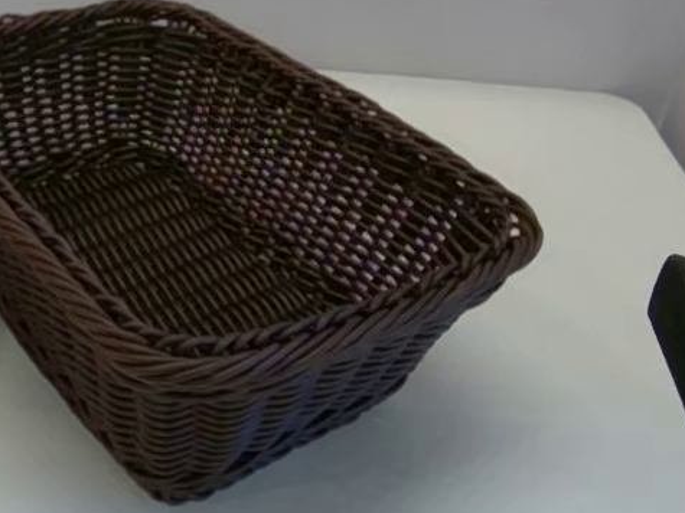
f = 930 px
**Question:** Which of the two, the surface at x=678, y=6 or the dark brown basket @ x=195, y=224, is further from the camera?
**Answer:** the surface at x=678, y=6

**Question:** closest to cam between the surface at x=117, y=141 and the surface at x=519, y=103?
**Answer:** the surface at x=117, y=141

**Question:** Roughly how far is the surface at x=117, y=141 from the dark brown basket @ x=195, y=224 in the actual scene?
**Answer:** 3.5 inches

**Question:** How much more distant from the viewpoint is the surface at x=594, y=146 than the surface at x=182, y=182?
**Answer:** 5.1 inches

